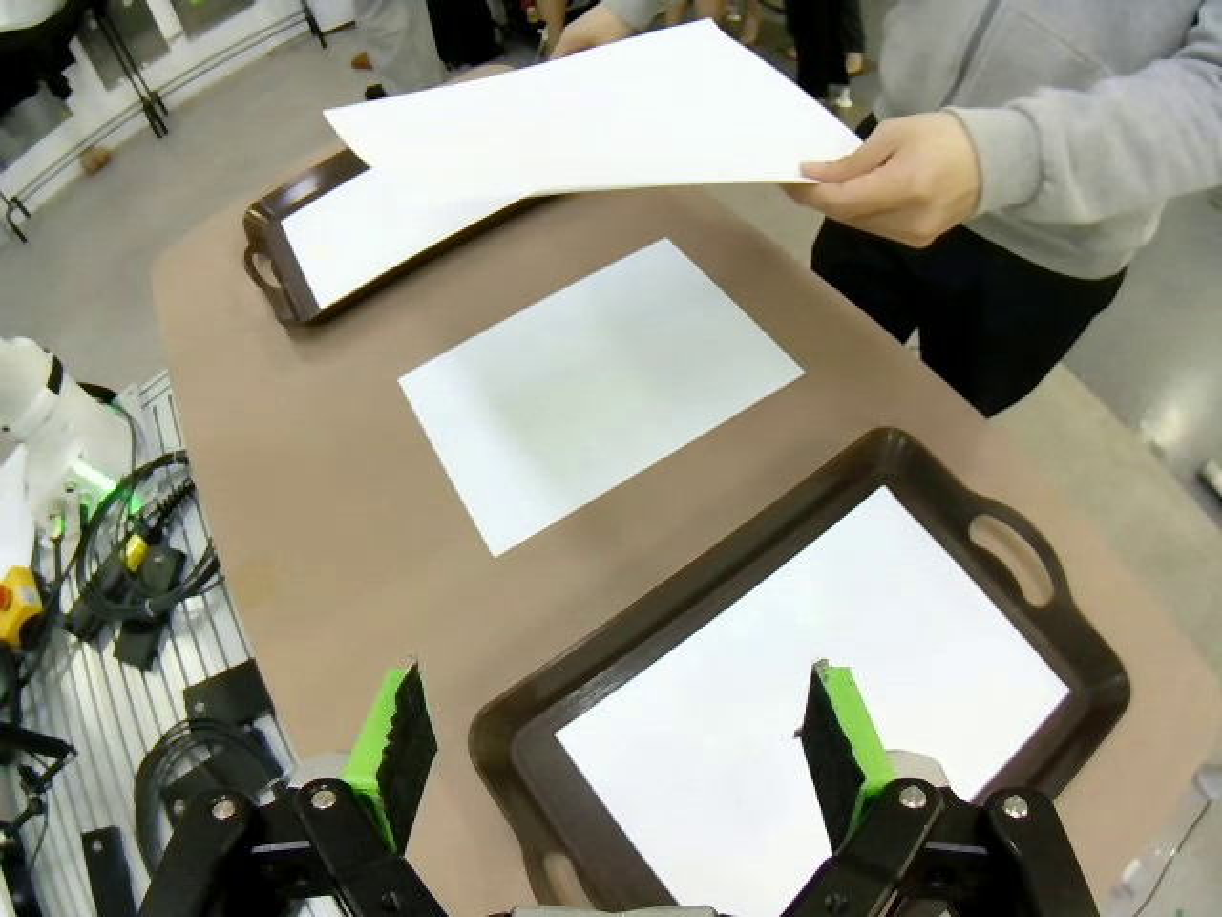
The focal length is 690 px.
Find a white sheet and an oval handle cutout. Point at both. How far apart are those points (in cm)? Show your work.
White sheet: at (617, 371), depth ≈ 58.1 cm
Oval handle cutout: at (990, 533), depth ≈ 45.7 cm
Gap across the image ≈ 30.4 cm
Depth gap = 58.1 - 45.7 = 12.4 cm
Distance = √(gap across the image² + depth gap²) = √(30.4² + 12.4²) = 32.8 cm
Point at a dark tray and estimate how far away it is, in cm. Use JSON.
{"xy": [548, 803], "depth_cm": 41.2}
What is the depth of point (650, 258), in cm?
64.4
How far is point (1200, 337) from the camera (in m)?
1.560
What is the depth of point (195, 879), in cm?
7.0
